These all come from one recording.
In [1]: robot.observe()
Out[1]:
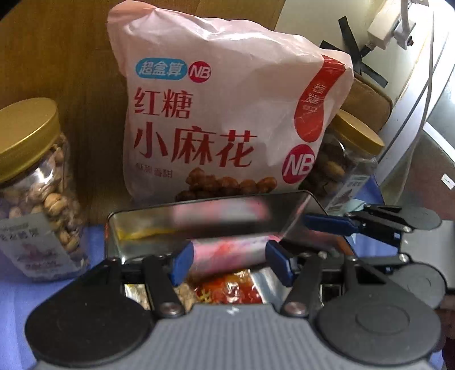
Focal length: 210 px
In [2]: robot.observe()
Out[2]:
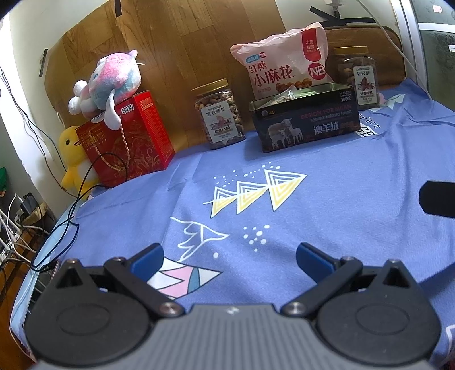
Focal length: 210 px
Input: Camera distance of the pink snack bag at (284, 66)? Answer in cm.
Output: 40.5
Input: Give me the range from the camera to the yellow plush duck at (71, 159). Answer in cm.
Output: 45.7
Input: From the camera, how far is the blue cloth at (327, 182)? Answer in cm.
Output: 25.5
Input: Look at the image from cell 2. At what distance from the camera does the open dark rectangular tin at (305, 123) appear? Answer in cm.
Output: 34.6
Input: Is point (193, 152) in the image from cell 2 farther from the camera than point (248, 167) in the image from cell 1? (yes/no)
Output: Yes
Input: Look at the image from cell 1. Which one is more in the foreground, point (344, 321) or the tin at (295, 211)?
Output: point (344, 321)
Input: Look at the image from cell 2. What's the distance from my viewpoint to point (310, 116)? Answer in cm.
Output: 33.8
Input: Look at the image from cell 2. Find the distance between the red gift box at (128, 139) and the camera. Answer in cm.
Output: 44.4
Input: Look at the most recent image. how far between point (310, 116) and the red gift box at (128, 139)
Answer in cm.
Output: 39.7
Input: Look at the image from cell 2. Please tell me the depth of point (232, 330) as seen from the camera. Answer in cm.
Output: 5.1
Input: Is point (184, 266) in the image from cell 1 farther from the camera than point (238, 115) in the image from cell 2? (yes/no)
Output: No
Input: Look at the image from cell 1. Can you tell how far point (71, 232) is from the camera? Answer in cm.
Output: 13.6
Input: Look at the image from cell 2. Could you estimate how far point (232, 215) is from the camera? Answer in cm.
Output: 26.6
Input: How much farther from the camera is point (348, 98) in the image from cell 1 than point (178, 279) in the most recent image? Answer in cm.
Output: 5.1
